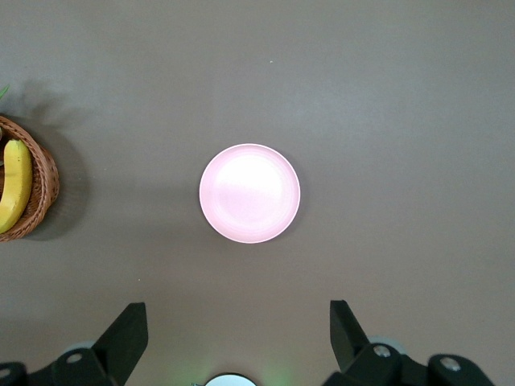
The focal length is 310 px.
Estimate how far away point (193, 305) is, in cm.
67.5
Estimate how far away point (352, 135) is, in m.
0.61
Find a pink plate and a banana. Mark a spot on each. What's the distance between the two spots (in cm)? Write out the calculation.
Pink plate: at (250, 193), depth ≈ 62.4 cm
Banana: at (14, 184), depth ≈ 58.8 cm
Offset in the image plane ≈ 44.9 cm
Depth offset = 62.4 - 58.8 = 3.6 cm
Distance = √(offset in the image plane² + depth offset²) = √(44.9² + 3.6²) = 45.0 cm
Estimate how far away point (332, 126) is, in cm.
60.5
